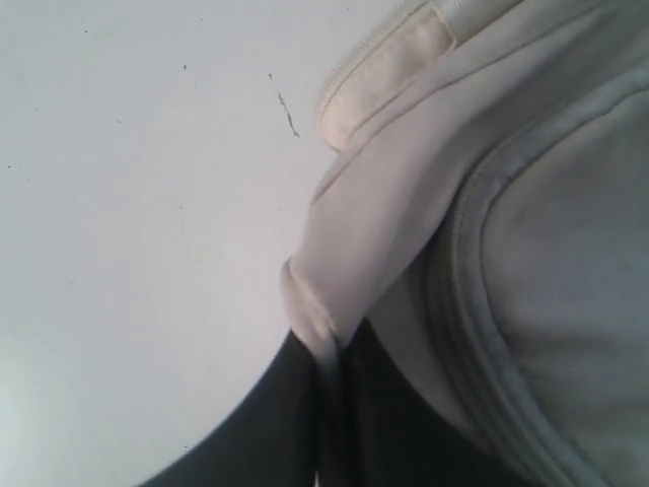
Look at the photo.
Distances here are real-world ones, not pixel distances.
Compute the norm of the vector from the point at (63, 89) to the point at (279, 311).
Around 8.5 in
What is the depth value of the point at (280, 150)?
Around 12.1 in
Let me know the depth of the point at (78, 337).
Around 13.1 in
